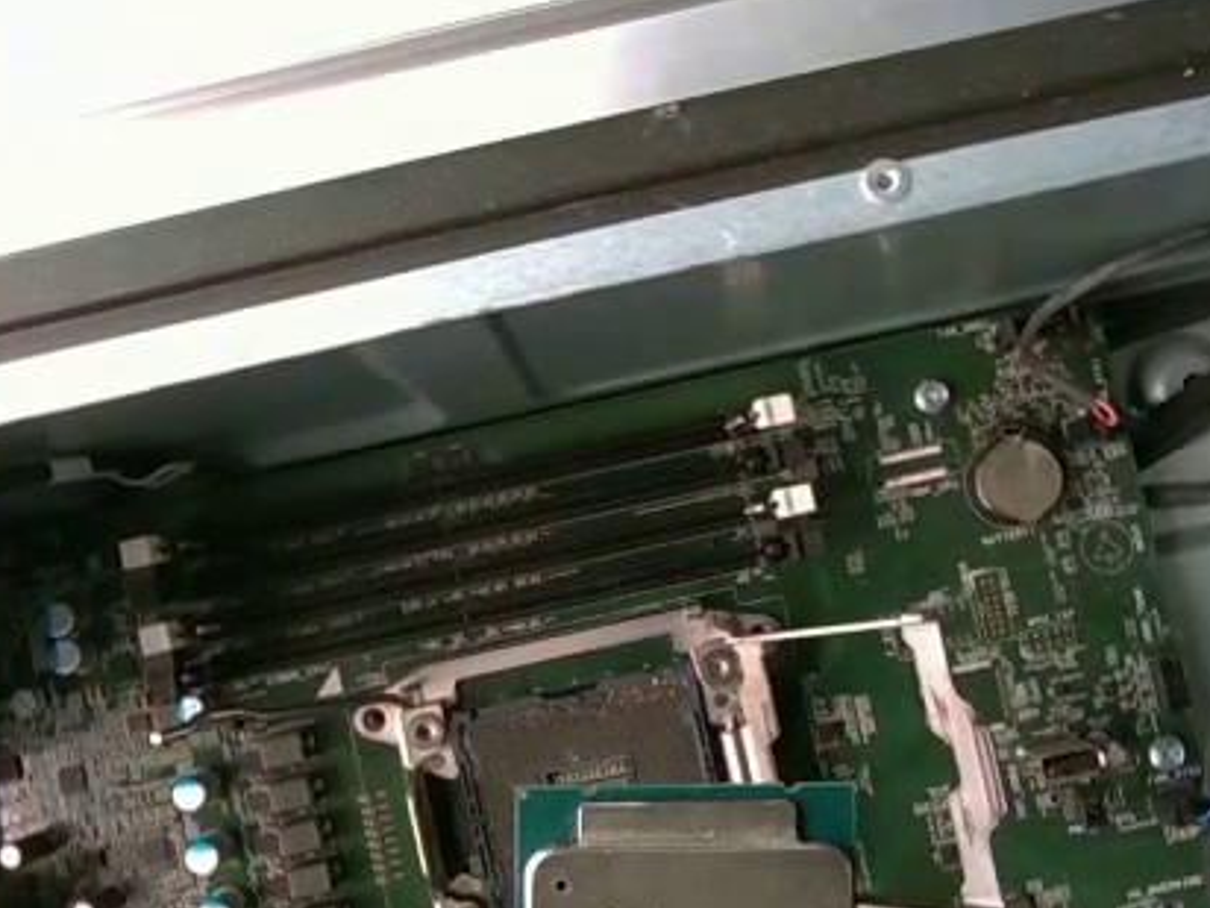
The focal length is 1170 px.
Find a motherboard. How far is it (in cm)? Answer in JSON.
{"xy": [239, 709], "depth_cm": 27.6}
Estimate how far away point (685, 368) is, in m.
0.267
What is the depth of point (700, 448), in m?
0.275
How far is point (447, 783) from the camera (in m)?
0.275
